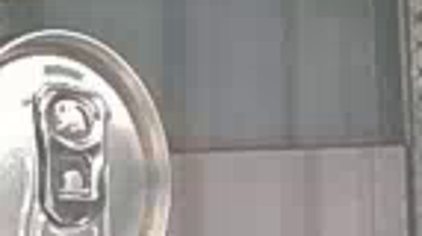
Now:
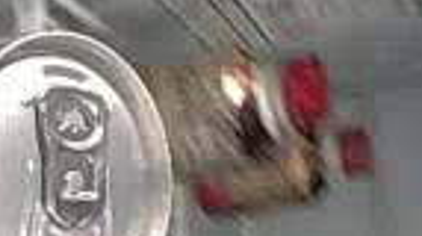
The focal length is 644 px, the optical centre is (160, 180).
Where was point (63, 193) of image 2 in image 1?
moved
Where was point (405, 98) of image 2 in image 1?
out of view
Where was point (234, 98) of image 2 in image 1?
out of view
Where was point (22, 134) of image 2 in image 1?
moved
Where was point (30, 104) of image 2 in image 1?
moved
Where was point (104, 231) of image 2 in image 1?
moved
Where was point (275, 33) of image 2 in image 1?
out of view
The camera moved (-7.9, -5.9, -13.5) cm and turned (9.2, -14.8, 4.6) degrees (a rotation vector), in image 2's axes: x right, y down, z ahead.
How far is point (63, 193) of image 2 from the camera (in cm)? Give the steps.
Match in image 1: it moved, so can't triangulate
Depth ≈ 11.6 cm
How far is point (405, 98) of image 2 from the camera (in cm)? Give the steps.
Match in image 1: out of view, so can't triangulate
Depth ≈ 58.4 cm
